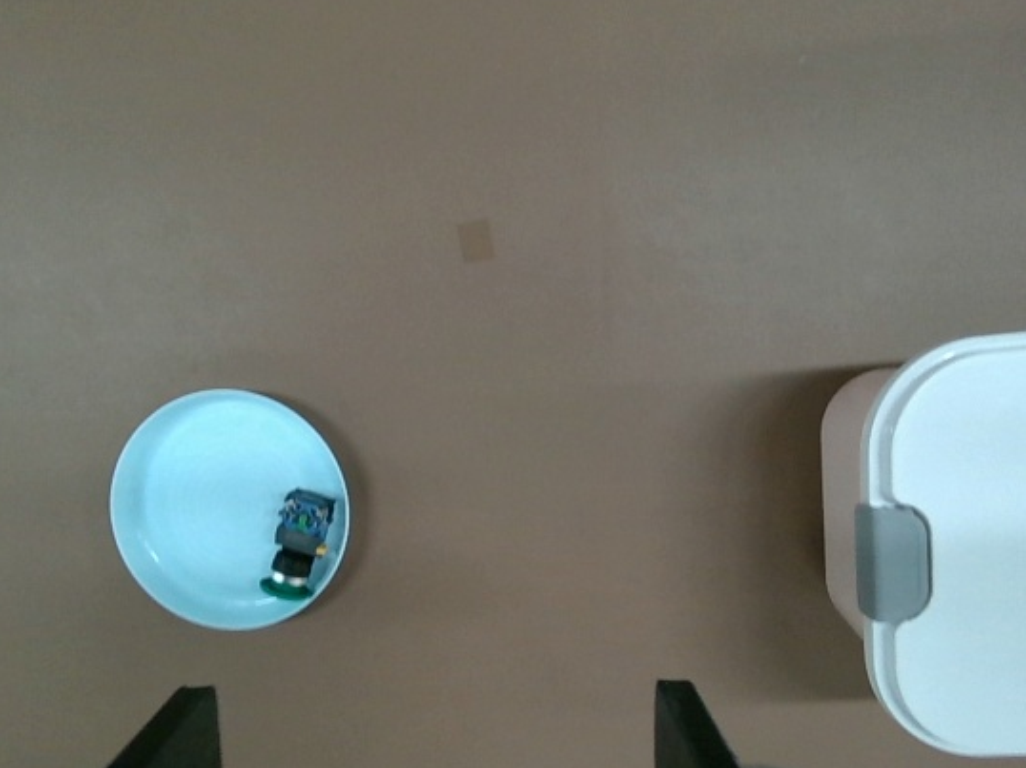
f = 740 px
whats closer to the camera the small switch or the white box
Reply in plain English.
Should be the white box.
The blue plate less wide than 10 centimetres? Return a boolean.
False
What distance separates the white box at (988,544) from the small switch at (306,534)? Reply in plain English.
About 43.3 centimetres apart.
